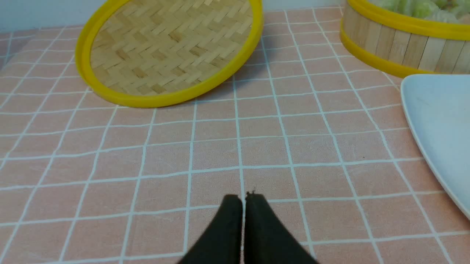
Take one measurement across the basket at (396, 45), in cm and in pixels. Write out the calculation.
Physical span: about 7.2 cm
Edge pixels: (398, 76), (412, 17)
Span in pixels = sqrt((412 - 398)^2 + (76 - 17)^2) = 61 px
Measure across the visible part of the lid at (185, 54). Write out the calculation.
Physical span: about 23.3 cm
Edge pixels: (75, 54), (251, 54)
Span in pixels = 251 - 75 = 176 px
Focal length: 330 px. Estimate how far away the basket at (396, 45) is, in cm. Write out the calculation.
Depth = focal length * physical span / span in pixels = 330 * 7.2 / 61 = 39.0 cm
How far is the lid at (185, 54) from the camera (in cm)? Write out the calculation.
Depth = focal length * physical span / span in pixels = 330 * 23.3 / 176 = 43.7 cm
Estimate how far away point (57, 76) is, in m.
0.449
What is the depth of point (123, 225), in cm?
26.9
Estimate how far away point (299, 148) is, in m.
0.330
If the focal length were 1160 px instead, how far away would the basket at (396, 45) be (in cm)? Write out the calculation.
Depth = focal length * physical span / span in pixels = 1160 * 7.2 / 61 = 136.9 cm
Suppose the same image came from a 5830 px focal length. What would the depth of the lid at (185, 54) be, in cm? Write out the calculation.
Depth = focal length * physical span / span in pixels = 5830 * 23.3 / 176 = 771.8 cm
